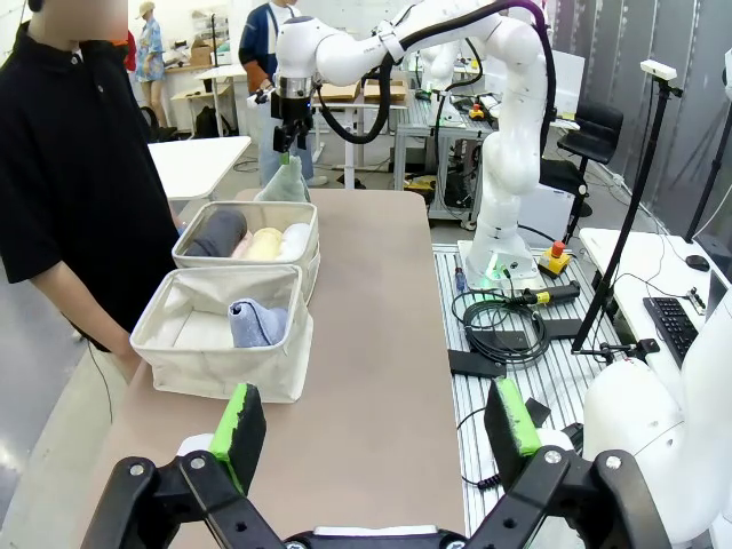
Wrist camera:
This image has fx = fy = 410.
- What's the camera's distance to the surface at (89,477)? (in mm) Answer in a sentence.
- The surface at (89,477) has a depth from the camera of 1316 mm.
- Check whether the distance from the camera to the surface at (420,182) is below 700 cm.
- Yes
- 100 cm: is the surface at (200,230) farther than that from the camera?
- No
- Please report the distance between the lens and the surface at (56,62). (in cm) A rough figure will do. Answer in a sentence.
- From the lens, the surface at (56,62) is about 48 cm away.
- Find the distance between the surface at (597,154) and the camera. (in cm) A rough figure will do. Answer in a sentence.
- The distance between the lens and the surface at (597,154) is 226 cm.
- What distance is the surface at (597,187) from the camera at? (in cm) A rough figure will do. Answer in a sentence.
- The estimated depth of the surface at (597,187) from the camera is 339 cm.
